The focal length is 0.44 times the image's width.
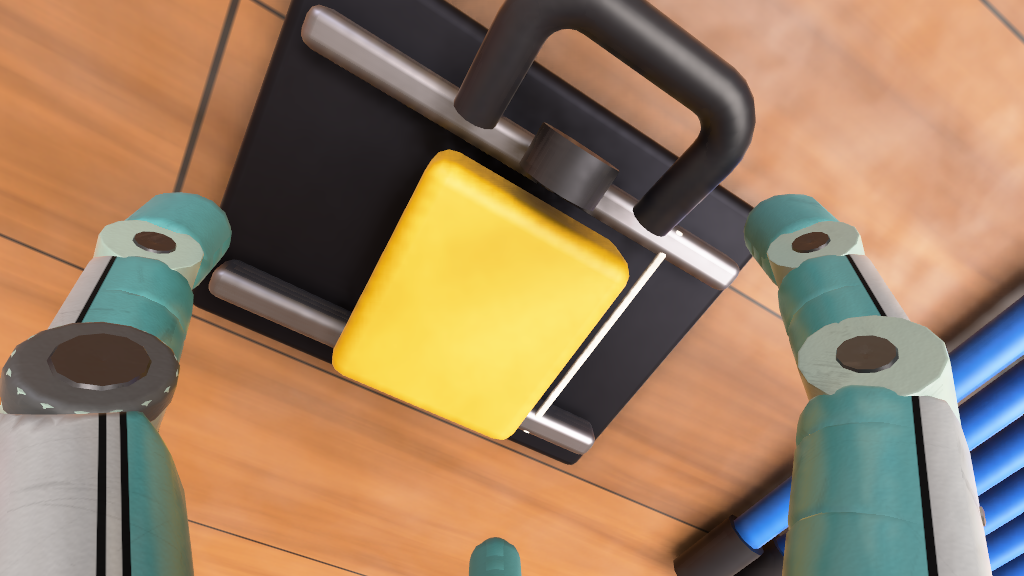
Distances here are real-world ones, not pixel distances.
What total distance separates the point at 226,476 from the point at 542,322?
0.19 metres

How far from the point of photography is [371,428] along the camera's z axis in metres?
0.22

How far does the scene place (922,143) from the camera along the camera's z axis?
0.17m

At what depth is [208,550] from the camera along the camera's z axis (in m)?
0.25

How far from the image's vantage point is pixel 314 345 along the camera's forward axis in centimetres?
18.7

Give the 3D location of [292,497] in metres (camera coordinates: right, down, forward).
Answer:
(-0.110, 0.105, 0.236)

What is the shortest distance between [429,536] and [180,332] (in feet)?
0.70

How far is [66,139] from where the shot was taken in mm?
160

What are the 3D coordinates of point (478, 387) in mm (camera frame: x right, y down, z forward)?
(-10, 31, 145)

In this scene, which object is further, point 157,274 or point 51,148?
point 51,148

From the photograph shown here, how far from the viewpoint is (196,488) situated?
0.758 ft

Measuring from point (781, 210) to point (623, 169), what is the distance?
0.06 m

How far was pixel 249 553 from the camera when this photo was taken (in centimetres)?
25.3

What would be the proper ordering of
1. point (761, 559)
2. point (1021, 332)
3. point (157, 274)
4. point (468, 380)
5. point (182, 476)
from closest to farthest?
point (157, 274), point (468, 380), point (1021, 332), point (182, 476), point (761, 559)

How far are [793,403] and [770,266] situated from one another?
0.504 feet

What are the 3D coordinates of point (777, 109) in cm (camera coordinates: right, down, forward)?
(9.3, -6.3, 16.5)

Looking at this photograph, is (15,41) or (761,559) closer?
(15,41)

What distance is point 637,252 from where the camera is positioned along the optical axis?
0.18m

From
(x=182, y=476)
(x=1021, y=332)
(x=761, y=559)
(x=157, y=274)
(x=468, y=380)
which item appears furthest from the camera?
(x=761, y=559)

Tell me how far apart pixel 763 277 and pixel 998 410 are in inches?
4.91

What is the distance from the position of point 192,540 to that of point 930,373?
0.31 meters

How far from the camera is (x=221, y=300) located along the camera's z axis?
0.581 feet
